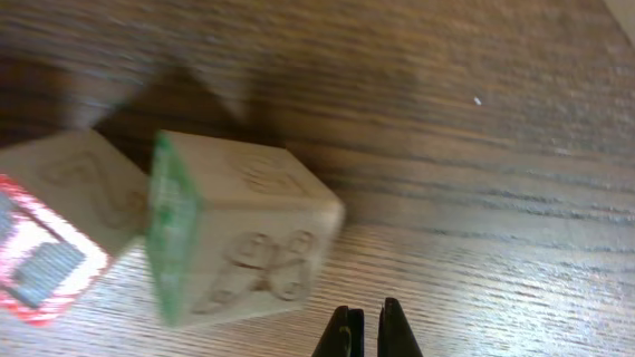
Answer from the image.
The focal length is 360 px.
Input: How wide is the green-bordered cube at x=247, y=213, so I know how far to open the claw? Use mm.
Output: Something like 39 millimetres.
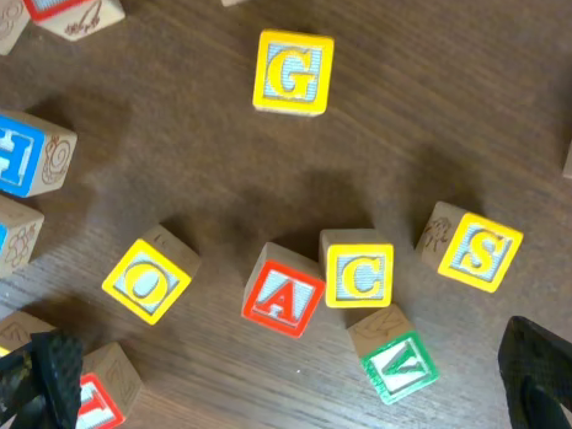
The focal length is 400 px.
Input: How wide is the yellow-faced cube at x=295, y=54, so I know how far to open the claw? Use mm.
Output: Something like 30 millimetres.
